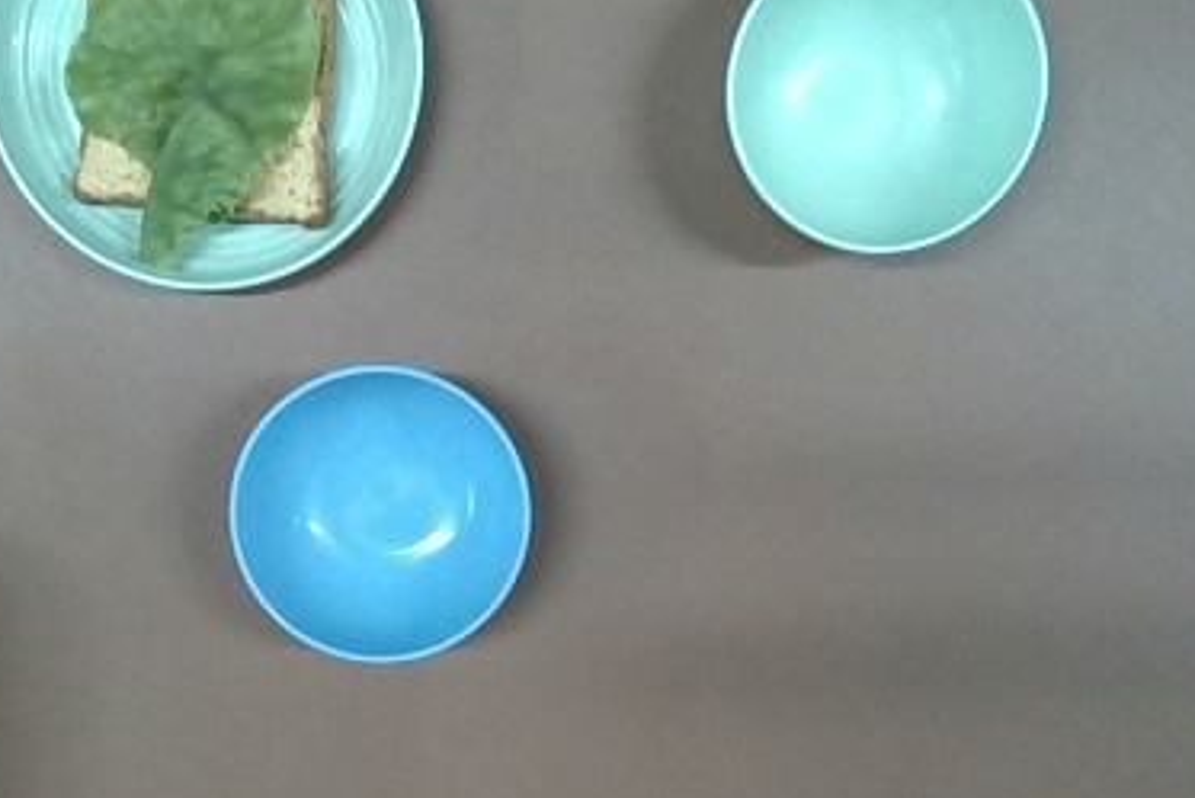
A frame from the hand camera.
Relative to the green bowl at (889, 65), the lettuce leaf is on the left in the image.
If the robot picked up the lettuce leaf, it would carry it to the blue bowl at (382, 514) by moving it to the right in the frame.
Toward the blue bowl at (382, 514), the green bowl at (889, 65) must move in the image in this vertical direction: down.
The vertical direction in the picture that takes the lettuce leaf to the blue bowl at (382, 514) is down.
